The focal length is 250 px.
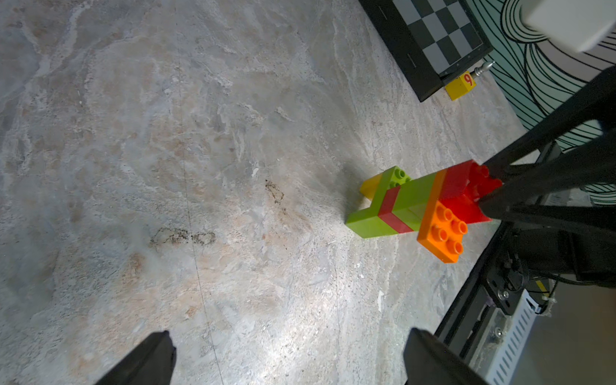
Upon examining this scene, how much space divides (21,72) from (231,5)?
219mm

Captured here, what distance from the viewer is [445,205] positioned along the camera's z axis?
215 millimetres

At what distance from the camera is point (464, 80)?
1.439ft

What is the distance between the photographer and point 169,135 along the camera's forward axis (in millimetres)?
240

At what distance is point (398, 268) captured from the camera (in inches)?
12.94

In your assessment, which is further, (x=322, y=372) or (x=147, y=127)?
(x=322, y=372)

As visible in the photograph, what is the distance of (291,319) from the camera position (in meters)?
0.253

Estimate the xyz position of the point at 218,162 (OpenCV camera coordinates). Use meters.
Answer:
(-0.094, -0.029, 0.256)

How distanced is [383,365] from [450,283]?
0.149 meters

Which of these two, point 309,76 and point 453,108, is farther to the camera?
point 453,108

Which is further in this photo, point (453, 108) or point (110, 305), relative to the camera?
point (453, 108)

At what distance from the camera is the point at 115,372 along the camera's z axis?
0.067 metres

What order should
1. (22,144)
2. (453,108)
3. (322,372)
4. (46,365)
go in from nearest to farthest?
(46,365) → (22,144) → (322,372) → (453,108)

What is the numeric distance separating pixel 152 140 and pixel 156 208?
63 millimetres

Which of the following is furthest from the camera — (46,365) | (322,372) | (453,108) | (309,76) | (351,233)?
(453,108)

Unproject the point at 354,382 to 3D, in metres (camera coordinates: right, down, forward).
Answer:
(0.049, 0.191, 0.268)

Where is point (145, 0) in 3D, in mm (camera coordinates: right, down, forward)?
(-174, -191, 259)

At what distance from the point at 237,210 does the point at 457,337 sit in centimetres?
32.7

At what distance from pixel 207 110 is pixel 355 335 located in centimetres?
28.2

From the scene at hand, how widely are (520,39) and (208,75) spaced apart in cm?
61.5

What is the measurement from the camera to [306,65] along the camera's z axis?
1.103ft

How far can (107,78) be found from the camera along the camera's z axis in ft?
0.742

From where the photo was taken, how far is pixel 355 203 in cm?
32.1
